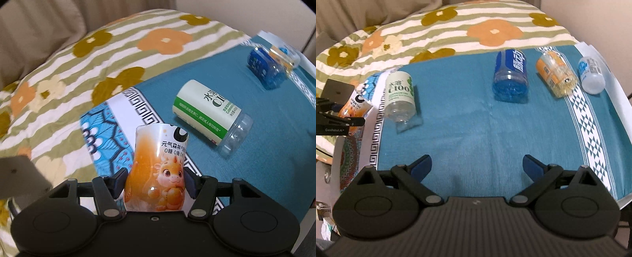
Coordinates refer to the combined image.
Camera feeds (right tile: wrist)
**Question:** Distance of the flowered striped blanket at <454, 25> relative to the spot at pixel <567, 124>, in inches? Number only.
**Answer:** 32

**Question:** Distance of the blue cup at <510, 77> relative to the pale blue-label cup at <591, 74>, in inches? Number only.
**Answer:** 7

**Question:** Distance of the spot at pixel <542, 23> relative to the spot at pixel <479, 121>, in inches? Number only.
**Answer:** 33

